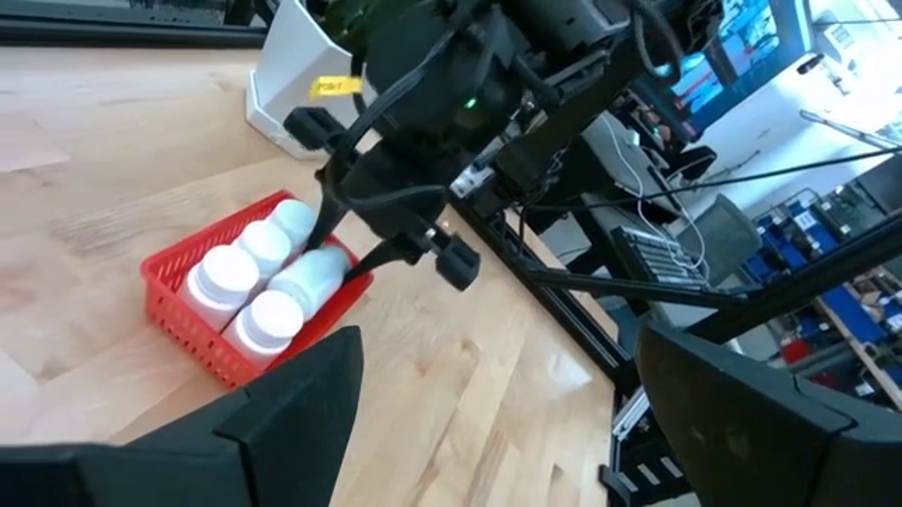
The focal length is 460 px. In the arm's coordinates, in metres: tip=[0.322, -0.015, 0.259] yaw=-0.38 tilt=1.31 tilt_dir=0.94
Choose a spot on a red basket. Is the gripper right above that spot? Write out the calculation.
Red basket: pixel (167, 265)
Where the gripper would land: below the image
Offset right in the image ≈ -0.071 m
Offset up in the image ≈ 0.148 m
Image right, in the arm's axes = (cos(yaw), sin(yaw)) = (cos(-0.38), sin(-0.38)) = (0.929, -0.371)
Image up, in the arm's axes = (-sin(yaw), cos(yaw)) = (0.371, 0.929)
Move = offset right × image right + offset up × image up = -0.071 × (0.929, -0.371) + 0.148 × (0.371, 0.929) = (-0.011, 0.164) m
Target = tip + move = (0.322, -0.015) + (-0.011, 0.164) = (0.311, 0.149) m
Distance to move = √((-0.011)² + 0.164²) = 0.164 m
Lined up (within 0.02 m)? 0.164 ≥ 0.02, so no
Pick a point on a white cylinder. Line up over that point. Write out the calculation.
White cylinder: pixel (223, 276)
Where the gripper would land: below the image
Offset right in the image ≈ -0.040 m
Offset up in the image ≈ 0.146 m
Image right, in the arm's axes = (cos(yaw), sin(yaw)) = (cos(-0.38), sin(-0.38)) = (0.929, -0.371)
Image up, in the arm's axes = (-sin(yaw), cos(yaw)) = (0.371, 0.929)
Move = offset right × image right + offset up × image up = -0.040 × (0.929, -0.371) + 0.146 × (0.371, 0.929) = (0.017, 0.150) m
Target = tip + move = (0.322, -0.015) + (0.017, 0.150) = (0.339, 0.135) m
Distance to move = √(0.017² + 0.150²) = 0.151 m
Lined up to begin with (within 0.02 m)? 0.151 ≥ 0.02, so no
